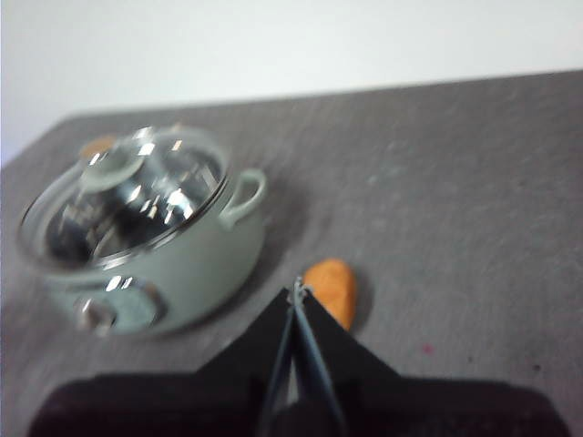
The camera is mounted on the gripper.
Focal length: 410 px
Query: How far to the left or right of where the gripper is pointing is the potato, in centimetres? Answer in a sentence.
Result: My estimate is 3.2 centimeters right.
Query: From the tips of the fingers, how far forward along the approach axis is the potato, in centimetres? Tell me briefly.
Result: 22.3 centimeters ahead.
